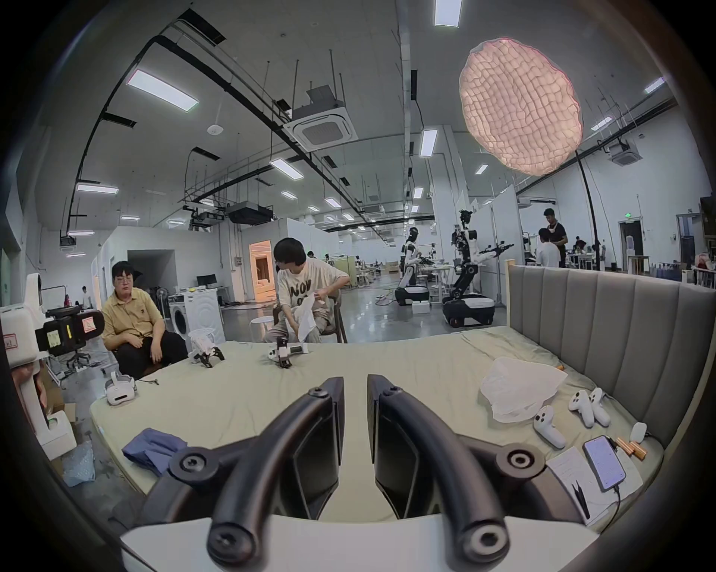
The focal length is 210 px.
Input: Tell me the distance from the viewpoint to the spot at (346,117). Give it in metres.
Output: About 2.645 m
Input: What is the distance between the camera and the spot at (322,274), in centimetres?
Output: About 175.0 cm
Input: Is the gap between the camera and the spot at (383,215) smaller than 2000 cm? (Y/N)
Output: Y
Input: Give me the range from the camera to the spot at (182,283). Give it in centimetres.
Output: About 548.1 cm
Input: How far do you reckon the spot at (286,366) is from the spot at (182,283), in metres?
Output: About 7.139 m
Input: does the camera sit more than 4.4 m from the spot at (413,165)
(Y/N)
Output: Y
